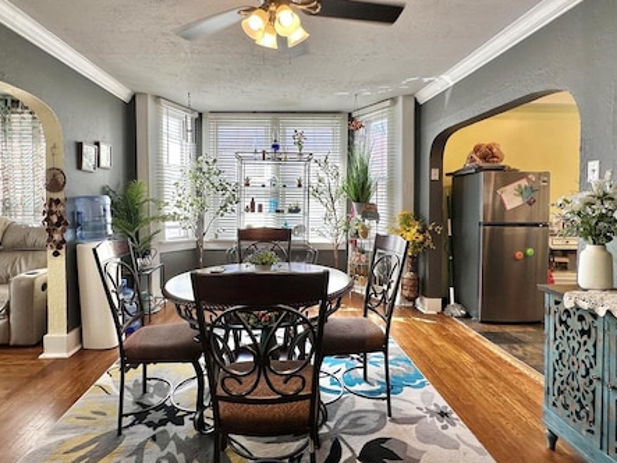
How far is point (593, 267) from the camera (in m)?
1.89
